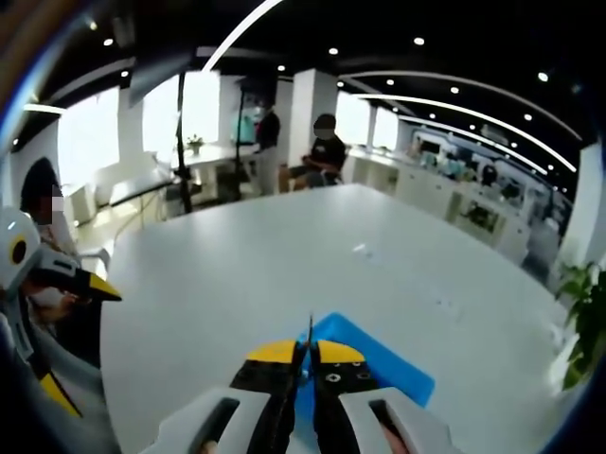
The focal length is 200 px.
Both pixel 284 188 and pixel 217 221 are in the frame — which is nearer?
pixel 217 221

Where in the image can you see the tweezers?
(309, 344)

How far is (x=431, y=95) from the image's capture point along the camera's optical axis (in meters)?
2.762

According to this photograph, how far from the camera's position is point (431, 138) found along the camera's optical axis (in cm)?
433.1

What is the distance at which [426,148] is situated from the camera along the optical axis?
3840mm

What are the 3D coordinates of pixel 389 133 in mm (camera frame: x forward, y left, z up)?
(4909, -2464, 3189)

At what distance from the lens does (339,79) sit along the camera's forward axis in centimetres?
310.0

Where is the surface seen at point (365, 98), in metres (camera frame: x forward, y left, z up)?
(4.141, -1.566, 3.788)

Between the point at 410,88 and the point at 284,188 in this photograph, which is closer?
the point at 284,188

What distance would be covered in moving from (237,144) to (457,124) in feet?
18.035

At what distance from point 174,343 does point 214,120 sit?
4.212m

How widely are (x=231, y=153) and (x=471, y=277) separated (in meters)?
2.427

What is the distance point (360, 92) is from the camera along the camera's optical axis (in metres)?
3.777

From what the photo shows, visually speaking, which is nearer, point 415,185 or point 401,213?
point 401,213

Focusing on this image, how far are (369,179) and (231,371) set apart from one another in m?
3.433

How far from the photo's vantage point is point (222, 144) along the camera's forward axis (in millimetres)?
3487

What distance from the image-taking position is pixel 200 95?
2682 millimetres

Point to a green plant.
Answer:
[583, 312]

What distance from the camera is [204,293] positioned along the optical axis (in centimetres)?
32.6
